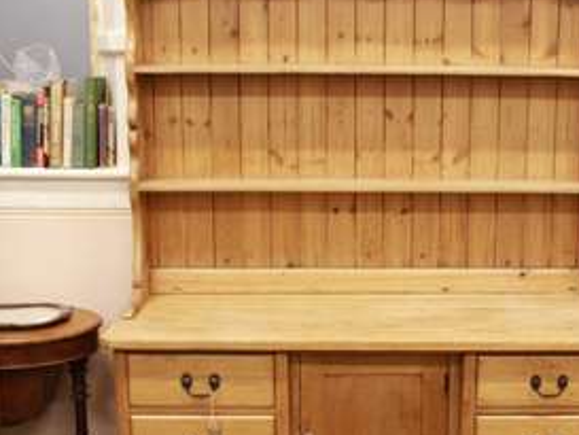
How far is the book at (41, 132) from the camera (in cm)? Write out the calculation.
Endpoints: (42, 88), (42, 167)
True span ≈ 23.9 cm
Span in the image = 167 - 88 = 79 px
Focal length ≈ 930 px
Depth = focal length * true span / span in the image = 930 * 23.9 / 79 = 281.4 cm
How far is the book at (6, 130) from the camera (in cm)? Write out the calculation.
Endpoints: (5, 94), (6, 167)
True span ≈ 22.0 cm
Span in the image = sqrt((6 - 5)^2 + (167 - 94)^2) = 73 px
Depth = focal length * true span / span in the image = 930 * 22.0 / 73 = 280.3 cm
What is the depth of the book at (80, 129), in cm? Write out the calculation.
Endpoints: (81, 81), (81, 168)
True span ≈ 26.1 cm
Span in the image = 168 - 81 = 87 px
Depth = focal length * true span / span in the image = 930 * 26.1 / 87 = 279.0 cm
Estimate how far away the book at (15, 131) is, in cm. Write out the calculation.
Endpoints: (15, 96), (15, 166)
True span ≈ 21.3 cm
Span in the image = 166 - 96 = 70 px
Depth = focal length * true span / span in the image = 930 * 21.3 / 70 = 283.0 cm
